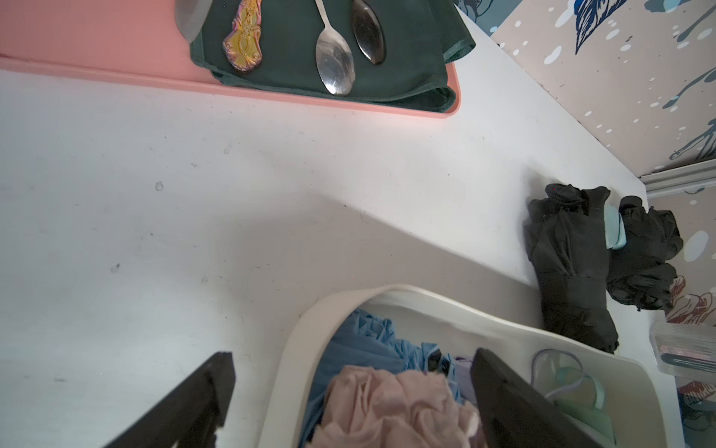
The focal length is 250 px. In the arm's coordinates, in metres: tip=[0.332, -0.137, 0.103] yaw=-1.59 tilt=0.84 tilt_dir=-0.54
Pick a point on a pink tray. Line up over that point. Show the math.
Pink tray: at (113, 41)
Where the gripper would land: (291, 326)
Gap right in the image: about -0.118 m
Gap up in the image: about 0.162 m
Image right, in the arm's axes = (cos(yaw), sin(yaw)) = (cos(-1.59), sin(-1.59)) = (-0.019, -1.000)
Image up, in the arm's axes = (-sin(yaw), cos(yaw)) = (1.000, -0.019)
Move = gap right * image right + gap up * image up = -0.118 * (-0.019, -1.000) + 0.162 * (1.000, -0.019) = (0.164, 0.115) m
New position = tip + move = (0.332, -0.137) + (0.164, 0.115) = (0.496, -0.022) m
Length of the move = sqrt(0.164^2 + 0.115^2) = 0.200 m
Lined up to begin with (within 0.02 m)? 0.200 >= 0.02, so no
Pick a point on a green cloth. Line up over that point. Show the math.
Green cloth: at (429, 38)
Where the gripper would land: (291, 326)
Gap right in the image: about 0.126 m
Gap up in the image: about 0.263 m
Image right, in the arm's axes = (cos(yaw), sin(yaw)) = (cos(-1.59), sin(-1.59)) = (-0.019, -1.000)
Image up, in the arm's axes = (-sin(yaw), cos(yaw)) = (1.000, -0.019)
Move = gap right * image right + gap up * image up = 0.126 * (-0.019, -1.000) + 0.263 * (1.000, -0.019) = (0.261, -0.131) m
New position = tip + move = (0.332, -0.137) + (0.261, -0.131) = (0.593, -0.268) m
Length of the move = sqrt(0.261^2 + (-0.131)^2) = 0.292 m
Lined up to begin with (within 0.02 m)? 0.292 >= 0.02, so no
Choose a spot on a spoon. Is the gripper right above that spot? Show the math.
Spoon: at (334, 58)
Where the gripper would land: (291, 326)
Gap right in the image: about 0.023 m
Gap up in the image: about 0.203 m
Image right, in the arm's axes = (cos(yaw), sin(yaw)) = (cos(-1.59), sin(-1.59)) = (-0.019, -1.000)
Image up, in the arm's axes = (-sin(yaw), cos(yaw)) = (1.000, -0.019)
Move = gap right * image right + gap up * image up = 0.023 * (-0.019, -1.000) + 0.203 * (1.000, -0.019) = (0.203, -0.027) m
New position = tip + move = (0.332, -0.137) + (0.203, -0.027) = (0.535, -0.164) m
Length of the move = sqrt(0.203^2 + (-0.027)^2) = 0.205 m
Lined up (within 0.02 m)? 0.205 >= 0.02, so no
